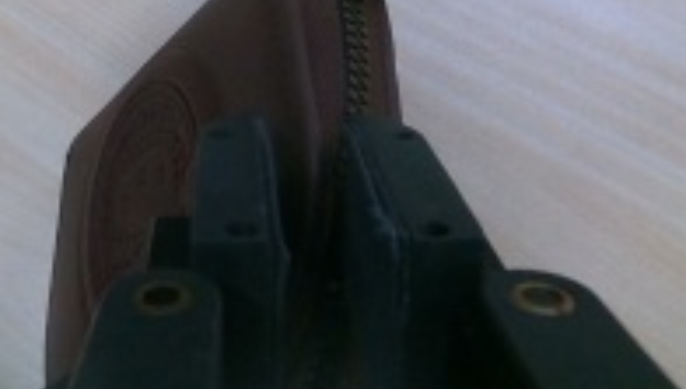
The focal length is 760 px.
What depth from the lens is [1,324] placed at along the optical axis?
0.762 feet

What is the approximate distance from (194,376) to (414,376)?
0.028 meters

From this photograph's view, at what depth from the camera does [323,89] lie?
0.342 ft

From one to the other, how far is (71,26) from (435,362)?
17.3cm

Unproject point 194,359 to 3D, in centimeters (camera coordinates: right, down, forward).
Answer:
(-1.2, 1.4, 6.3)

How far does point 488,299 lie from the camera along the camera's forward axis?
0.074 metres

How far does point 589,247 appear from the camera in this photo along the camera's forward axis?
0.752ft

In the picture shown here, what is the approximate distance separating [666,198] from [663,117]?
0.074ft

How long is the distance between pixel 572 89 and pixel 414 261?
0.157 m

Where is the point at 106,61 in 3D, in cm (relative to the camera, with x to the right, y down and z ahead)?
(-7.0, -3.9, 21.6)

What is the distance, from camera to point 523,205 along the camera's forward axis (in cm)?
22.6

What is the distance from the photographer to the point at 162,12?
21.3cm

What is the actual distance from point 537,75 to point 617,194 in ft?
0.133

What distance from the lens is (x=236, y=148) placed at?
0.095 meters

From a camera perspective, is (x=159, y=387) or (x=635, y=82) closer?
(x=159, y=387)

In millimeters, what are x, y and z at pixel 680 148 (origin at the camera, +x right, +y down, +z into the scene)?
(92, -13, 224)

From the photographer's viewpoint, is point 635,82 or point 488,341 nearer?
point 488,341

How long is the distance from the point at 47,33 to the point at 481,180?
0.439 feet

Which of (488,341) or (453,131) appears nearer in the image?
(488,341)

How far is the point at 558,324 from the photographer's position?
71mm

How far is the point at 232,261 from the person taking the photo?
0.077 m
